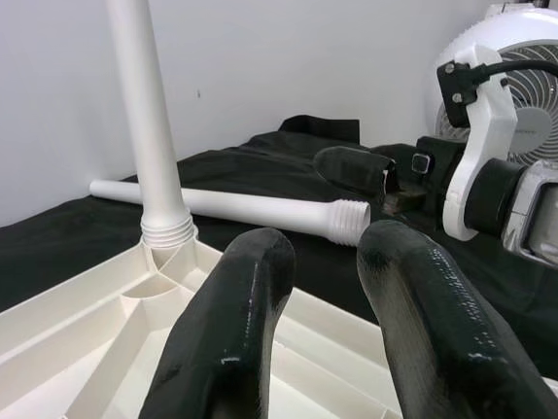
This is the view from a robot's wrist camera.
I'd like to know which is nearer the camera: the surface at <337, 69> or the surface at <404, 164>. That's the surface at <404, 164>.
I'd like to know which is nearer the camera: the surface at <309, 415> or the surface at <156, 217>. That's the surface at <309, 415>.
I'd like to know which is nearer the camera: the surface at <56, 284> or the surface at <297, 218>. That's the surface at <56, 284>.
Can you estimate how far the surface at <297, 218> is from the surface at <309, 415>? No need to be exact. roughly 21 cm
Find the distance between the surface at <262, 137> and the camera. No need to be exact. Maybe 72 cm.
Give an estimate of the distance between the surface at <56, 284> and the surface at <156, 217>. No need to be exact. It's about 11 cm.
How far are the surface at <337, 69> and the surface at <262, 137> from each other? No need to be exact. 25 cm or so.
